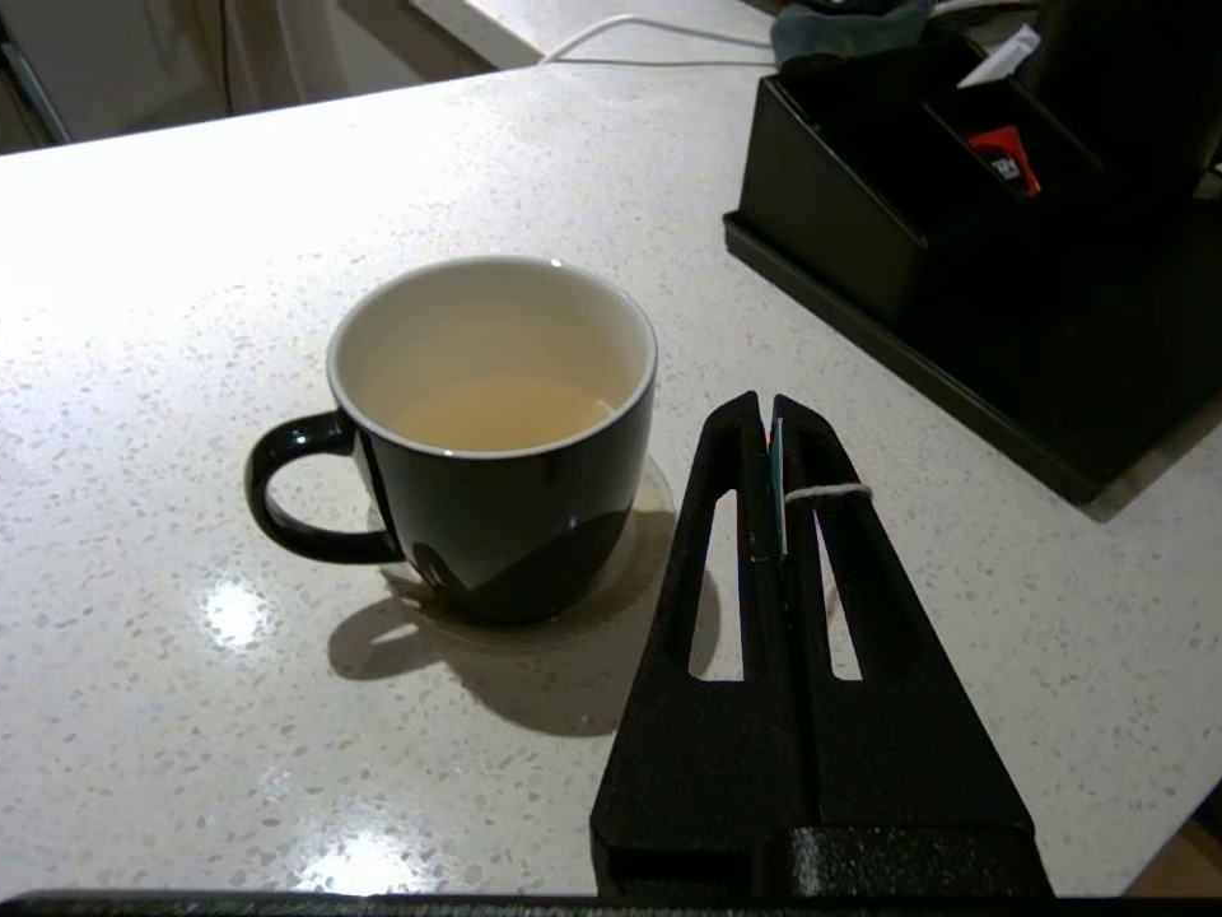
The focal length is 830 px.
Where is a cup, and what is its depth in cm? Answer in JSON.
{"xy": [481, 326], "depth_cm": 26.8}
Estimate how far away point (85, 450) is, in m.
0.31
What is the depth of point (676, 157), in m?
0.54
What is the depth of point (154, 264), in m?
0.40
